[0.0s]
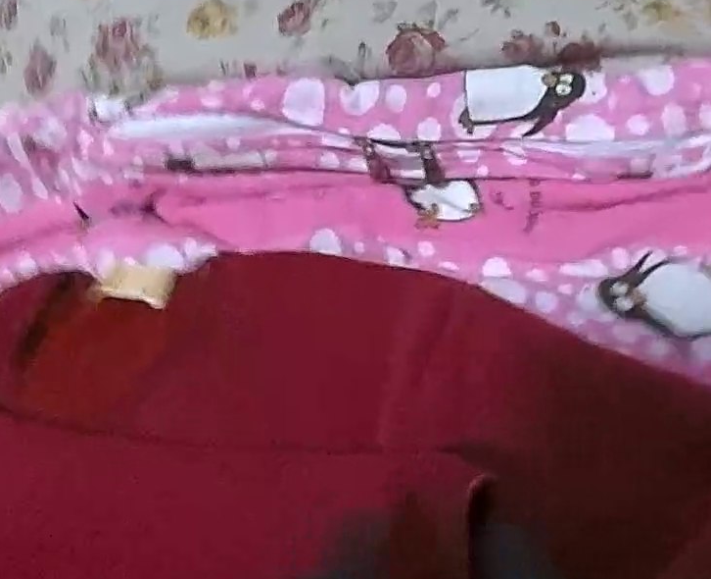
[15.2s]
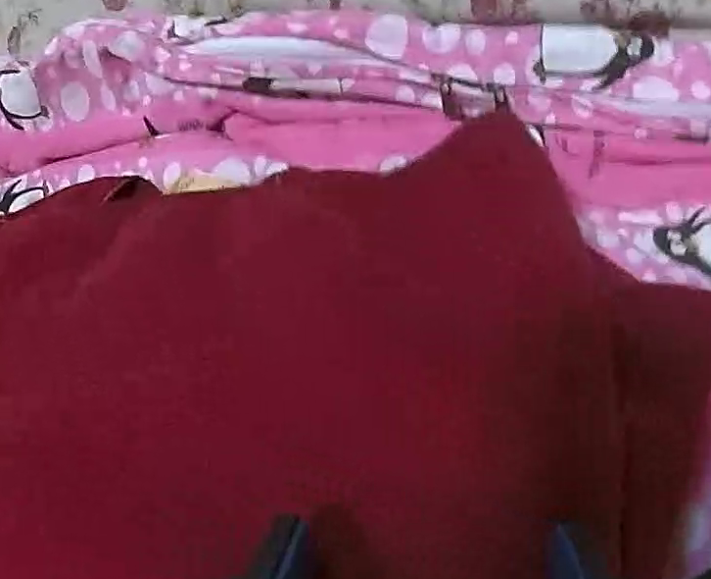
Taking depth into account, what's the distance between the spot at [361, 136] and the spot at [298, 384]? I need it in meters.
0.15 metres.
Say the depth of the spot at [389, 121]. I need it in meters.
0.26 metres.
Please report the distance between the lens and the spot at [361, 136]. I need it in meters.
0.27 metres.
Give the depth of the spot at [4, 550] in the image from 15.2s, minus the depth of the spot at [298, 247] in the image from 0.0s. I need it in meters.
-0.13 metres.
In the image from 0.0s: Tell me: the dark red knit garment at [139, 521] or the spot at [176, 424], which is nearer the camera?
The dark red knit garment at [139, 521].
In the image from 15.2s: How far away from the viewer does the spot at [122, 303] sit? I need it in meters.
0.18 metres.
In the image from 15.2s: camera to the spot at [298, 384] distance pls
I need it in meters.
0.14 metres.
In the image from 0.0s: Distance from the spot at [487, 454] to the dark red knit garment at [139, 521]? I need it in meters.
0.11 metres.
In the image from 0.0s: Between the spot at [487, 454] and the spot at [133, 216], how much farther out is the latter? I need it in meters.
0.14 metres.
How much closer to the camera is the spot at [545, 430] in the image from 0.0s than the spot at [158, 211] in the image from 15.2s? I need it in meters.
0.09 metres.
